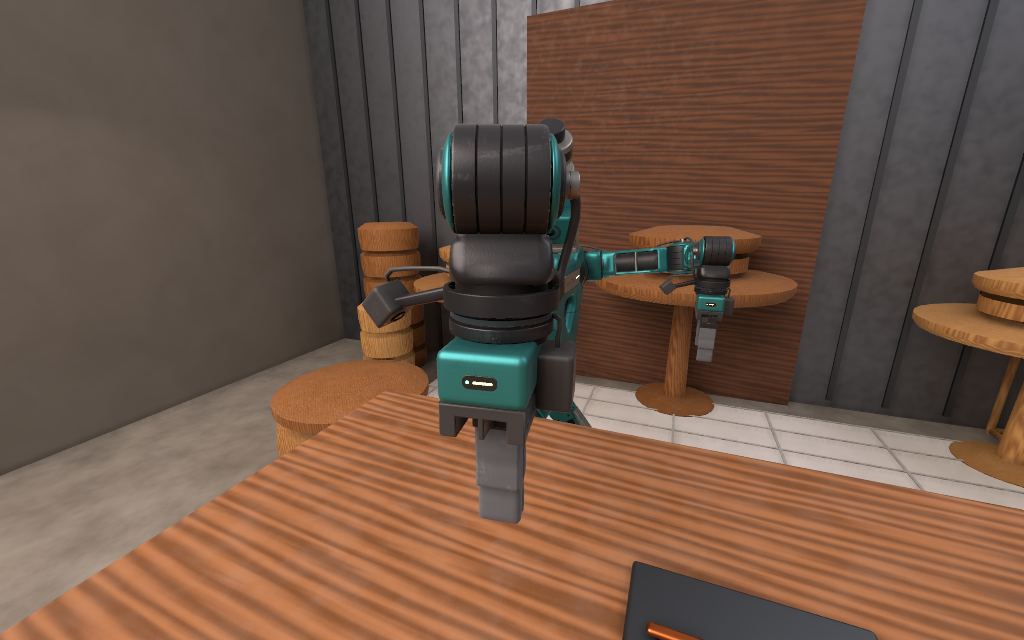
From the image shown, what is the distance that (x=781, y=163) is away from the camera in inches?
86.32

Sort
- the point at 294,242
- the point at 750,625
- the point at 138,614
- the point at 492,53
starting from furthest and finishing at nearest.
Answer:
1. the point at 294,242
2. the point at 492,53
3. the point at 138,614
4. the point at 750,625

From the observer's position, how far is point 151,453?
6.745 ft

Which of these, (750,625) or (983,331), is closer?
(750,625)

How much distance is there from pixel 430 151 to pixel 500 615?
3068mm

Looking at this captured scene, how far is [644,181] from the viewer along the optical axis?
246.5 centimetres

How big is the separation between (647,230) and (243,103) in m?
2.795

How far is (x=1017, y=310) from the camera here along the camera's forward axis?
64.58 inches

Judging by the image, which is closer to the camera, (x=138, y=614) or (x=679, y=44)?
(x=138, y=614)

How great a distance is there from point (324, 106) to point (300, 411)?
108.57 inches

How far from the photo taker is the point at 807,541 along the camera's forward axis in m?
0.493

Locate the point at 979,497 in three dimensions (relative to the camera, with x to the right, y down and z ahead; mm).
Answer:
(1920, 729, 1670)

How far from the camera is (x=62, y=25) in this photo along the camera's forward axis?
1940mm

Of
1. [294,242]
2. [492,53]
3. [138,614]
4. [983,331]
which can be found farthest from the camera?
[294,242]

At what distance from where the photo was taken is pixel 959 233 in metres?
2.051

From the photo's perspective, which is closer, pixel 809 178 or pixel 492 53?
pixel 809 178

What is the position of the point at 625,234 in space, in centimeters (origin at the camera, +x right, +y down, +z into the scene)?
(72.2, -54.4, 258.5)

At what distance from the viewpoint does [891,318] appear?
224.3 centimetres

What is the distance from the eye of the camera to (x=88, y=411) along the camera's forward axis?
7.093 ft

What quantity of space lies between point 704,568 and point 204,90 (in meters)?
3.427

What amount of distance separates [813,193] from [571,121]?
1.409m

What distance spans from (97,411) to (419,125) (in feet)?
8.542

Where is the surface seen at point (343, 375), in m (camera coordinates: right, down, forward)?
(-0.761, 0.251, 1.837)
